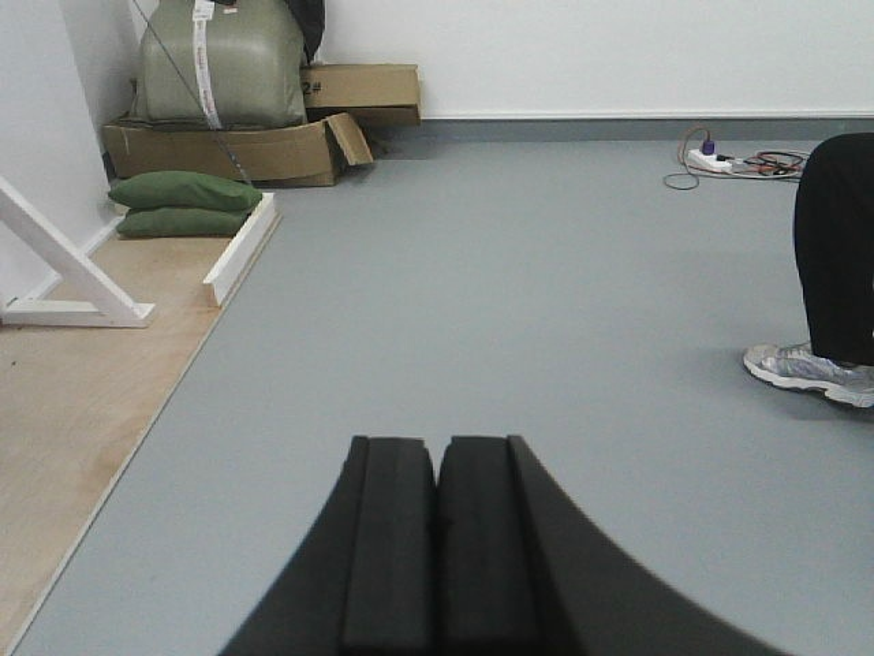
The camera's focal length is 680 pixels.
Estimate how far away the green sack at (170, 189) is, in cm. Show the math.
True size ≈ 48.1 cm
Opposite edges: (111, 188), (261, 192)
Size in the image = √((261 - 111)² + (192 - 188)²) = 150 px
Depth = focal length × true size / size in the image = 680 × 48.1 / 150 = 218.1 cm
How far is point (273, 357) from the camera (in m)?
1.717
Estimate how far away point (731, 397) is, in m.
1.554
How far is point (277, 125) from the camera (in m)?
2.577
